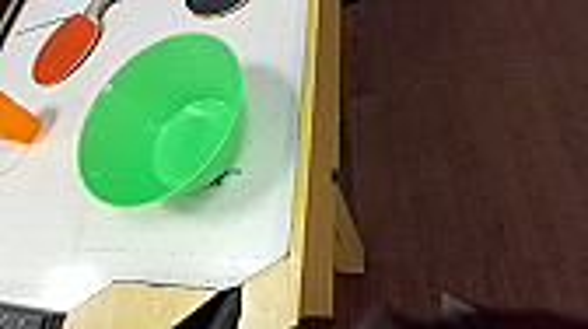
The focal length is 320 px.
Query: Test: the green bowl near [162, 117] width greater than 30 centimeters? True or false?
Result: False.
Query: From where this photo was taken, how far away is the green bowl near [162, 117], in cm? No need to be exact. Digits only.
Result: 42
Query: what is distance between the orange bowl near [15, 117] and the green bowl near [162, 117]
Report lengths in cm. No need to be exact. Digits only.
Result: 27
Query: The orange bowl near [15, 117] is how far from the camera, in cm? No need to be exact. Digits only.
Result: 49
